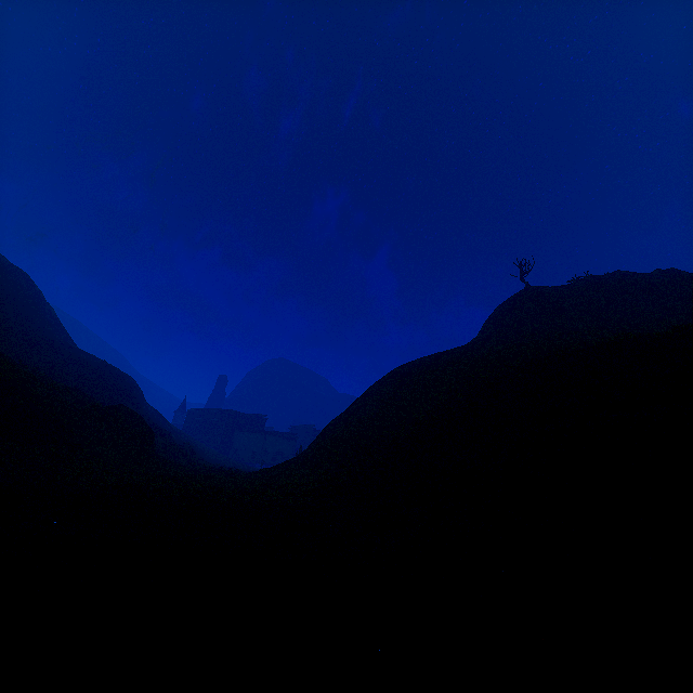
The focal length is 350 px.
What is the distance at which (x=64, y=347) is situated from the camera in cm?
4125

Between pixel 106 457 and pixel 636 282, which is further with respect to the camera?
pixel 636 282

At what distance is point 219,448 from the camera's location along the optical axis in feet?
252

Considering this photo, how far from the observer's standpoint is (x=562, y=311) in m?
28.6

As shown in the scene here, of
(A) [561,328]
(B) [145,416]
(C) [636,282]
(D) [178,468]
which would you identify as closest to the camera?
(D) [178,468]

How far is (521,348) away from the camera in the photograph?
65.5ft

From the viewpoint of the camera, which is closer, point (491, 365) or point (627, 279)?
point (491, 365)

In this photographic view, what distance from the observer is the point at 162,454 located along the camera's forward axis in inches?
1173

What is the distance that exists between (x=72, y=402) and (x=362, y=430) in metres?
18.0

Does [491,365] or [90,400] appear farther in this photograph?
[90,400]

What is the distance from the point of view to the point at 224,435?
78.2m

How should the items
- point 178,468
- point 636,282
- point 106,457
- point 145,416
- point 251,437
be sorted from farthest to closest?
1. point 251,437
2. point 145,416
3. point 636,282
4. point 178,468
5. point 106,457

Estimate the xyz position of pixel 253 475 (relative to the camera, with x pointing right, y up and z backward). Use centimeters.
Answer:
(-584, -816, -2186)

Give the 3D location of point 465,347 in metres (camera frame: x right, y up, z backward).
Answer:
(9.58, -0.04, -28.00)

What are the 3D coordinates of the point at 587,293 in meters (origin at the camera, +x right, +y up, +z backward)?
(20.58, 4.49, -29.59)

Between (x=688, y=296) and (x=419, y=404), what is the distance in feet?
77.3

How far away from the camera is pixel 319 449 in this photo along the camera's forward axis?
22.8 m

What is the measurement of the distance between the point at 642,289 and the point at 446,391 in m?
22.6

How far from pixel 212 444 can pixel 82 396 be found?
55.6 metres

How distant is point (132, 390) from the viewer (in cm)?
4400

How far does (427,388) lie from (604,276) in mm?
22685

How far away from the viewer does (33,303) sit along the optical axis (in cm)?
4462

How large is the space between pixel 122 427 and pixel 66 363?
2188 cm
